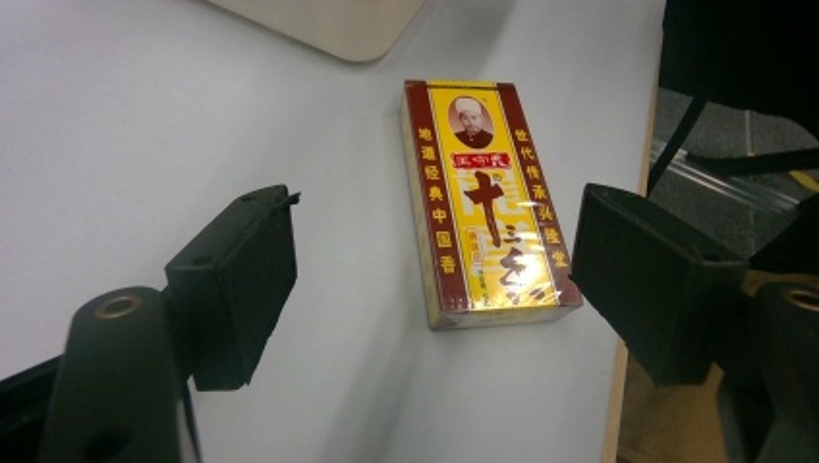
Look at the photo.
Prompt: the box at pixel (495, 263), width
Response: 6.1 cm

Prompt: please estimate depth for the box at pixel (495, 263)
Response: 16.7 cm

